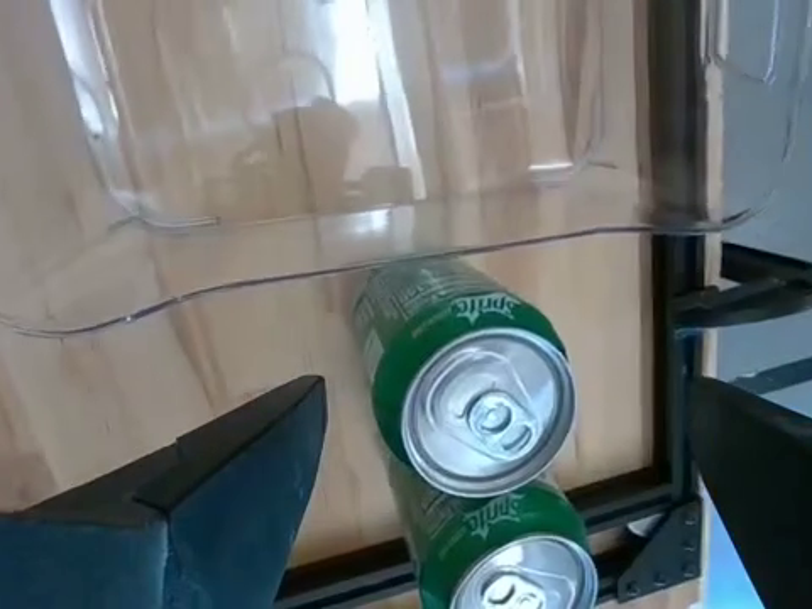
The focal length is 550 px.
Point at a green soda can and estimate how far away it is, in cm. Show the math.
Location: (471, 378)
Endpoints: (372, 396), (563, 352)
Size in pixels = √((563 - 372)² + (396 - 352)²) = 196 px
True size ≈ 5.8 cm
Distance from the camera = focal length × true size / size in pixels = 550 × 5.8 / 196 = 16.3 cm
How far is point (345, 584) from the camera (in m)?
0.288
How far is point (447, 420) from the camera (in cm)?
15.4
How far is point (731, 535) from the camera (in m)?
0.091
